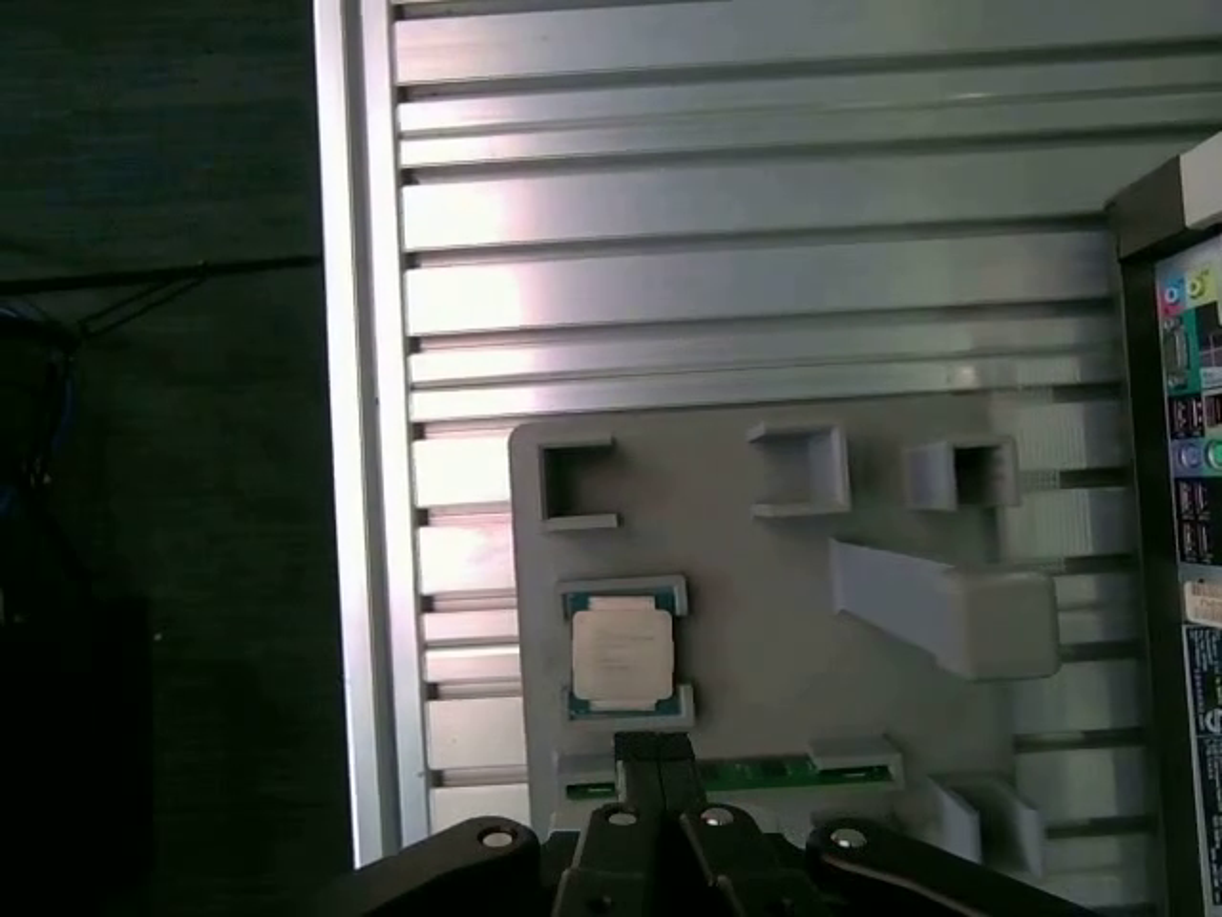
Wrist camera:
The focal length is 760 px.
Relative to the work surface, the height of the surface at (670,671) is 2.2 centimeters.
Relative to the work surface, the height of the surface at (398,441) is 0.0 centimeters.
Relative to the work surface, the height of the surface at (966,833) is 3.9 centimeters.
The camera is 34.9 centimeters above the work surface.
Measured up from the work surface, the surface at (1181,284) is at 3.2 centimeters.
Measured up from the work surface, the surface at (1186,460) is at 2.5 centimeters.
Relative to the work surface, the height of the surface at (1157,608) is 1.7 centimeters.
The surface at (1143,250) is 3.0 centimeters above the work surface.
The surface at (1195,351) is 3.7 centimeters above the work surface.
